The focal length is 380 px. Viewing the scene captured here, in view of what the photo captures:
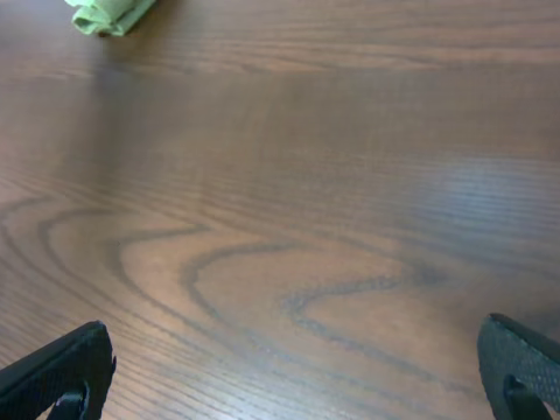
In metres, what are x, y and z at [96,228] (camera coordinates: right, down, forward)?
(-0.183, 0.018, 0.378)

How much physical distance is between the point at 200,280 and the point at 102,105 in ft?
0.97

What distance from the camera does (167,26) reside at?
0.51 m

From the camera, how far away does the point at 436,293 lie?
0.24m

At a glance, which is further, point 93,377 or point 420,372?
point 420,372

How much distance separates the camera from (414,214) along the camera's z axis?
0.27 m

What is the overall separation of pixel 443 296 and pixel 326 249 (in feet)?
0.28

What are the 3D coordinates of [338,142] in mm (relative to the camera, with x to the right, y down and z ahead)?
(50, -56, 317)

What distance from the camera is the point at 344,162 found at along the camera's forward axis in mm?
307

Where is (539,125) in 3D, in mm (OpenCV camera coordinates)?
(183, -60, 261)

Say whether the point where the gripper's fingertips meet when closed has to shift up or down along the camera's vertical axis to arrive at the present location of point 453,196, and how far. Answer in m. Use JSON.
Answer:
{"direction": "up", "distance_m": 0.044}

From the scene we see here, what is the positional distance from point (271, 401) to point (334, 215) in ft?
0.45

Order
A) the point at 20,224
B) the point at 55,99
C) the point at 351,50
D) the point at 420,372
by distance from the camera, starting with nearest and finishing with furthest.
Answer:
the point at 420,372 < the point at 351,50 < the point at 20,224 < the point at 55,99

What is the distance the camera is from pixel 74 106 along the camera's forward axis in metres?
0.50

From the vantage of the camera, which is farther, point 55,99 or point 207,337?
point 55,99

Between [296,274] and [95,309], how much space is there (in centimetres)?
18.7

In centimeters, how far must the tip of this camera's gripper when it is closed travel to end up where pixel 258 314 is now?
18.6

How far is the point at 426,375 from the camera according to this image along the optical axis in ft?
0.72

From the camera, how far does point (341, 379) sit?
236mm

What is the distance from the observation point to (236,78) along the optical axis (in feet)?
1.32

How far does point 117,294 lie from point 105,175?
0.14 m

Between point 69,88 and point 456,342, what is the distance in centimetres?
55.6

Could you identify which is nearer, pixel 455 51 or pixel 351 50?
pixel 455 51

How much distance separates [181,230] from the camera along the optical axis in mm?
337

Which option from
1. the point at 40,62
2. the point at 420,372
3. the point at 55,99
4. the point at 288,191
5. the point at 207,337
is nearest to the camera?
the point at 420,372

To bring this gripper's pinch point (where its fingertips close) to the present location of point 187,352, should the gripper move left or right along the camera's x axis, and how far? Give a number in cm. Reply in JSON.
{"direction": "left", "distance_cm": 7.0}

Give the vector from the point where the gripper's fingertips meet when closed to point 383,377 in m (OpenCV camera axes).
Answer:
(0.061, 0.067, 0.133)
